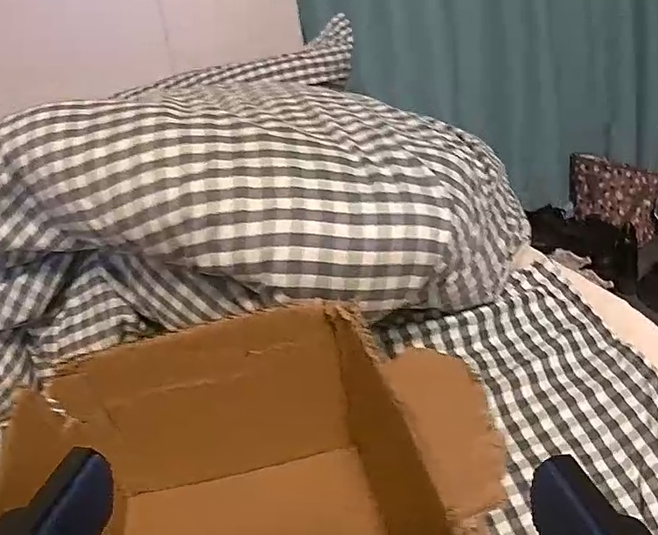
From the viewpoint of this photo, pixel <45, 145> is 40.4 cm away.
Pixel <319, 58> and pixel <477, 65> are 81.6 cm apart.
Of pixel <319, 58> and pixel <477, 65>, the one nearer the lens is pixel <319, 58>.
